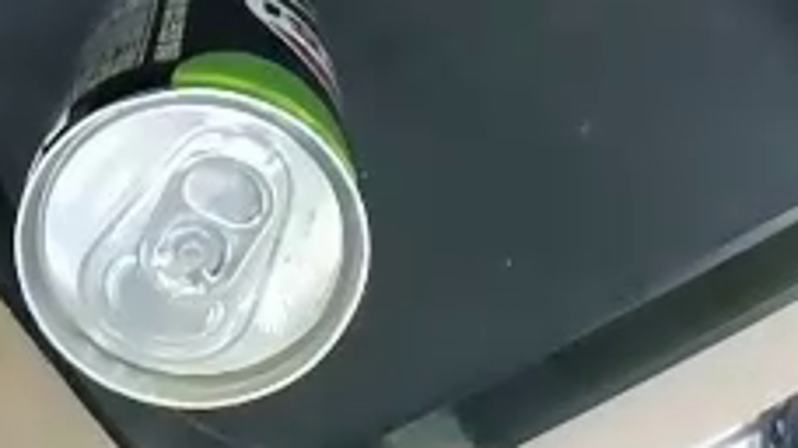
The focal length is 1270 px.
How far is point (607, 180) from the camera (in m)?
0.30
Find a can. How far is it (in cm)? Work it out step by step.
Position in the image: (187, 229)
Opposite edges: (63, 113), (369, 244)
Apparent size = sqrt((369 - 63)^2 + (244 - 113)^2) = 333 px
Actual size ≈ 4.7 cm
Distance from the camera = focal length * actual size / apparent size = 1270 * 4.7 / 333 = 17.9 cm
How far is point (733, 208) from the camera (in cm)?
30.6
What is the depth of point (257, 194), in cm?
17.6
